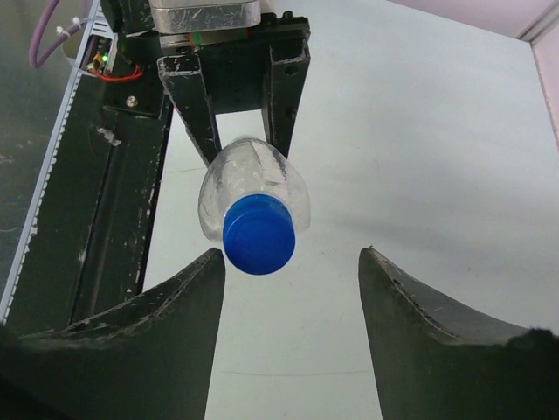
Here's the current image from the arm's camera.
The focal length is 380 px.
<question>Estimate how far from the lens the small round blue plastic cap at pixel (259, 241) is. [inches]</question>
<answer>5.9 in</answer>
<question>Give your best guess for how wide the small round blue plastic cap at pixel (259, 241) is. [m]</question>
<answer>0.028 m</answer>
